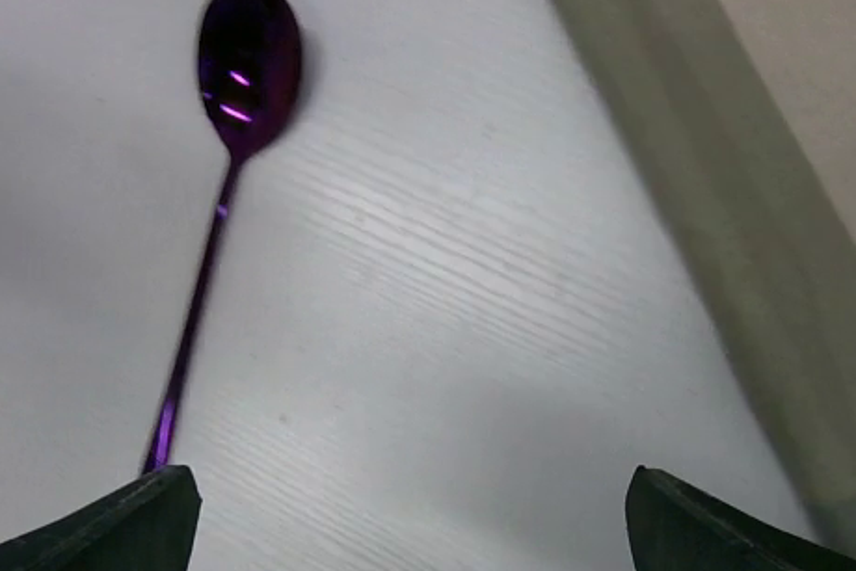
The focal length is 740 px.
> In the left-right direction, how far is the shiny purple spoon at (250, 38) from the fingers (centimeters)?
left 5.2cm
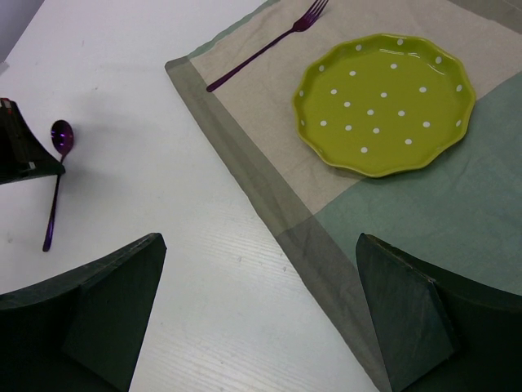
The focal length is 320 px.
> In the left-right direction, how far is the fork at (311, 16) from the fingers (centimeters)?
right 7.4cm
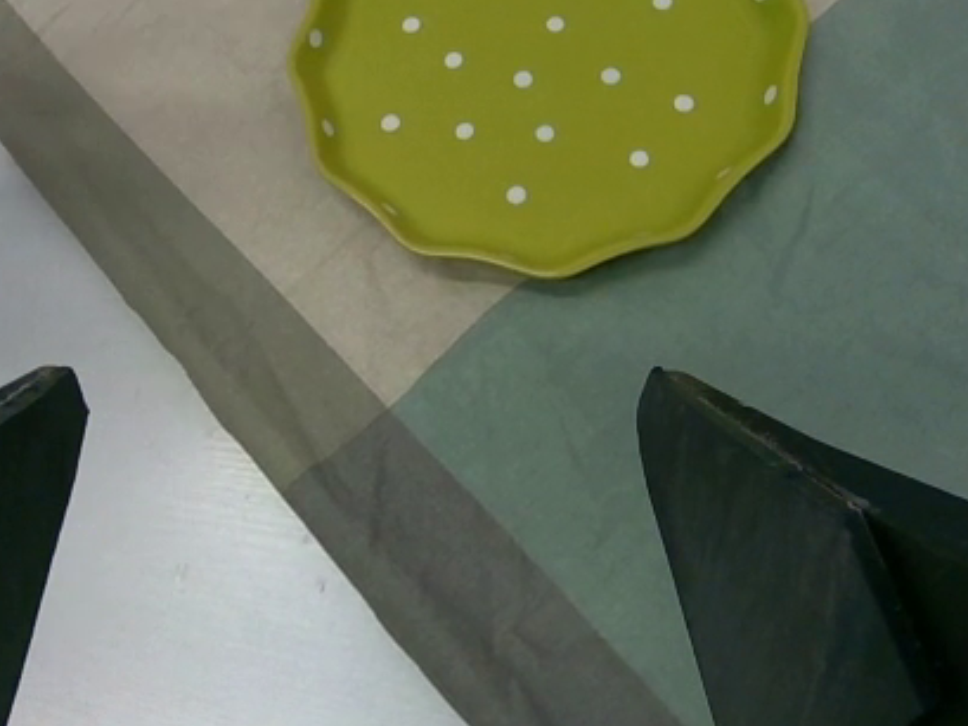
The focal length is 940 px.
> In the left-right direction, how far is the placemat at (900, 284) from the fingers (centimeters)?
right 18.5cm
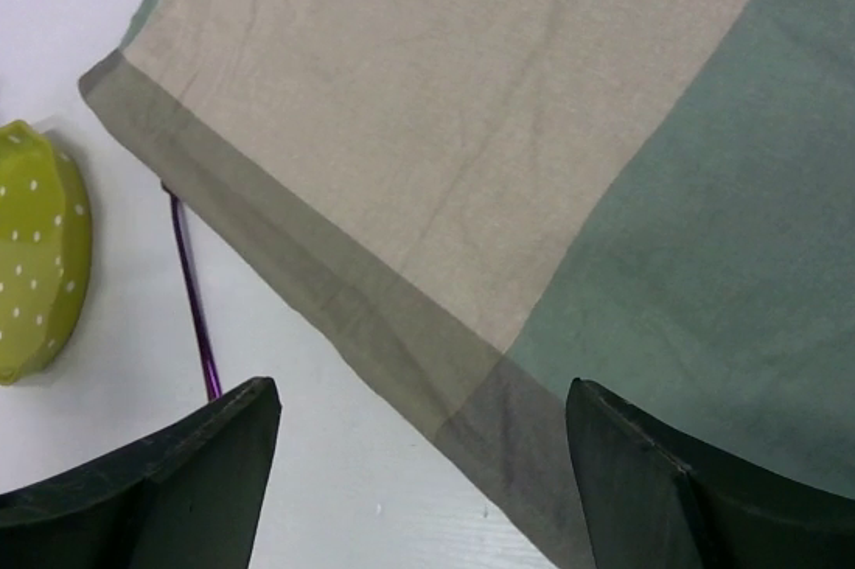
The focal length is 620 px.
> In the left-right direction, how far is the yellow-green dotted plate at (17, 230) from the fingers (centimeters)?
left 30.5cm
